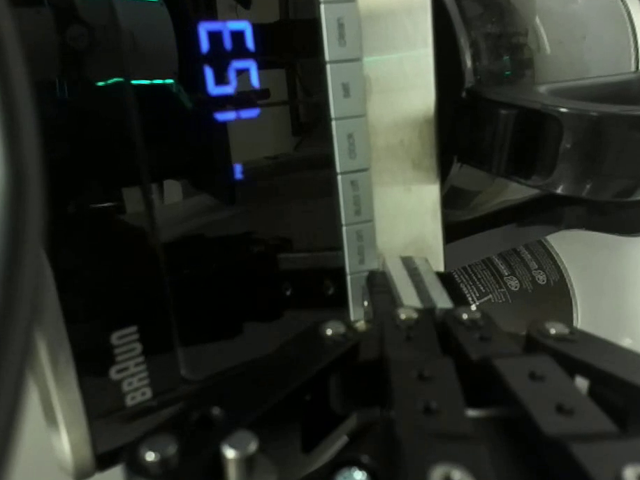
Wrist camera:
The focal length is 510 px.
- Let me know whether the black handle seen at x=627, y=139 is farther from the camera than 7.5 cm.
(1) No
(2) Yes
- (2) Yes
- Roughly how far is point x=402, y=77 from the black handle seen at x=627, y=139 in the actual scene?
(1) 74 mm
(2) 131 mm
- (1) 74 mm
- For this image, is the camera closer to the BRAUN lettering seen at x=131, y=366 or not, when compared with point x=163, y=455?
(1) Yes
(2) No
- (2) No
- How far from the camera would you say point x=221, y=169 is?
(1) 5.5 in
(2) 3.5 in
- (1) 5.5 in
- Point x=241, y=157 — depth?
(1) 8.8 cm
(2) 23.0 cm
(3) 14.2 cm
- (3) 14.2 cm
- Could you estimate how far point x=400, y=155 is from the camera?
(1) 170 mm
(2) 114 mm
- (1) 170 mm
